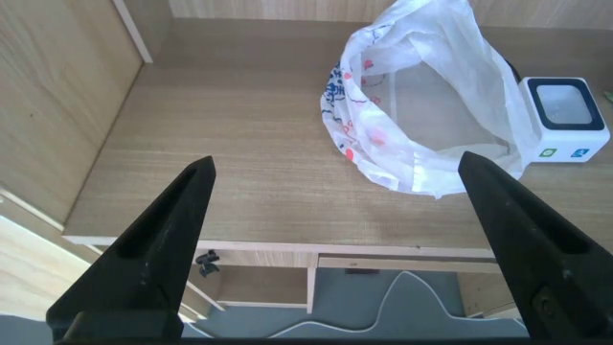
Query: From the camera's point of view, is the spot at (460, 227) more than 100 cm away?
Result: no
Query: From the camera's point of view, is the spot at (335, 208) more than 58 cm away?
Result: no
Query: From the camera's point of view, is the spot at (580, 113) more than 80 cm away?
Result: no
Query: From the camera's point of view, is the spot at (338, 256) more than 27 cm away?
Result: yes
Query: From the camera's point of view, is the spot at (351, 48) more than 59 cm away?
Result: no
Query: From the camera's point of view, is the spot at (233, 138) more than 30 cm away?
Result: yes
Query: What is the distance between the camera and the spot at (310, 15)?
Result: 60.6 cm
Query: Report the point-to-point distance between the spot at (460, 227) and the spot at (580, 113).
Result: 23.8 cm
